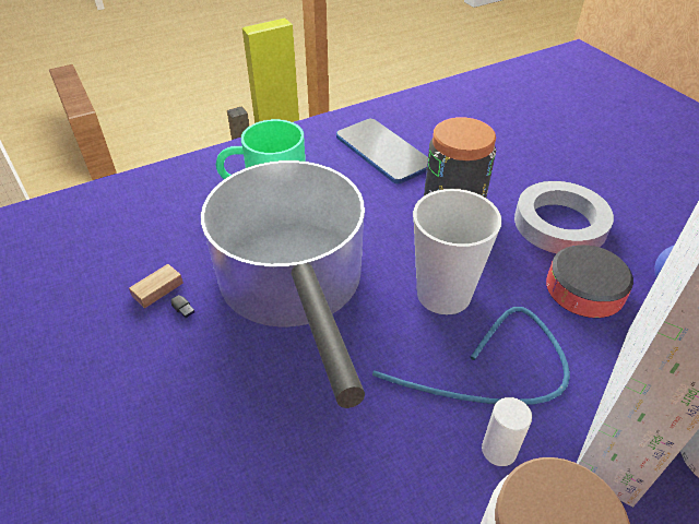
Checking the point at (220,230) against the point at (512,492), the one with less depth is the point at (512,492).
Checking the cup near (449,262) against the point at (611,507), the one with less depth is the point at (611,507).
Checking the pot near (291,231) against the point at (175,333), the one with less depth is the point at (175,333).
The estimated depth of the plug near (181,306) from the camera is 63 cm.
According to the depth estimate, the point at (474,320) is 63 cm from the camera.
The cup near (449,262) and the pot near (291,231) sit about 23 cm from each other.
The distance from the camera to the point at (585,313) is 62 cm.
